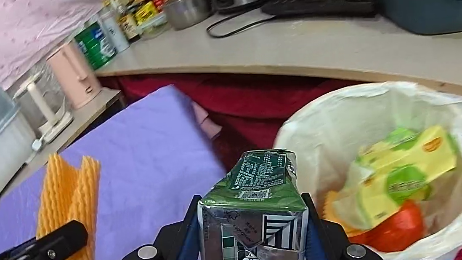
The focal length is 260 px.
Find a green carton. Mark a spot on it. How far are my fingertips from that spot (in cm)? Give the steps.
Where the fingertips would meet: pixel (254, 210), depth ≈ 12.9 cm
Green carton: pixel (253, 247), depth ≈ 9.6 cm
Ahead = object depth − fingertip depth = 9.6 − 12.9 = -3.3 cm
Right of the fingertips ≈ -0.1 cm
Down from the fingertips ≈ 0.6 cm
Distance = √(ahead² + right² + down²) = √((-3.3)² + (-0.1)² + 0.6²) = 3.4 cm
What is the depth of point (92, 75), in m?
0.849
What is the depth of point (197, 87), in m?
0.681
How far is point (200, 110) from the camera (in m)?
0.660
